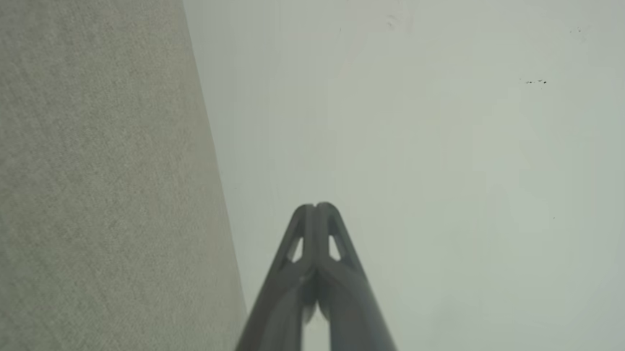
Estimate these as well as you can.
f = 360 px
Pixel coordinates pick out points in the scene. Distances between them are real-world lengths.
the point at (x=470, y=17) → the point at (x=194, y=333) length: 0.588 m
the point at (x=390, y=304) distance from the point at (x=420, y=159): 0.413 m
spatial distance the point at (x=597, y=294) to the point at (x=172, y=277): 1.064 m
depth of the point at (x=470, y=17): 0.556 m
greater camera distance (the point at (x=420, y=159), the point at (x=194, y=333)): the point at (x=420, y=159)
